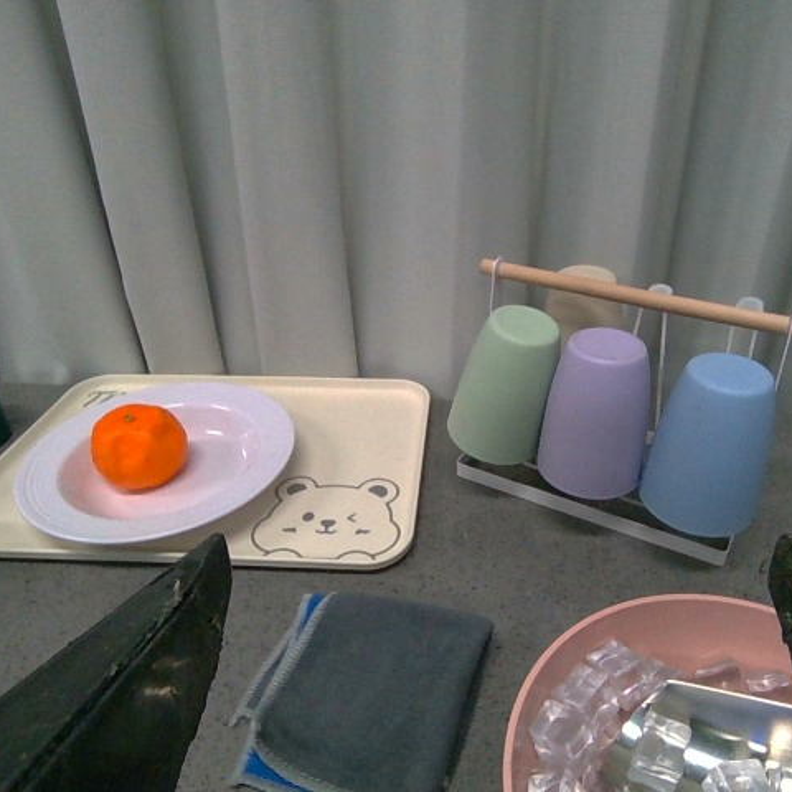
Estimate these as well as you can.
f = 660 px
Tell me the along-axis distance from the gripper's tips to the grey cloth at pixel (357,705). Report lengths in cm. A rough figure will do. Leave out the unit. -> 16
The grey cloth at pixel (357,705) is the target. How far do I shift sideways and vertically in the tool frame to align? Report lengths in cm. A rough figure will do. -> left by 5 / down by 26
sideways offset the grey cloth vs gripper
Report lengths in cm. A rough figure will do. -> left by 5
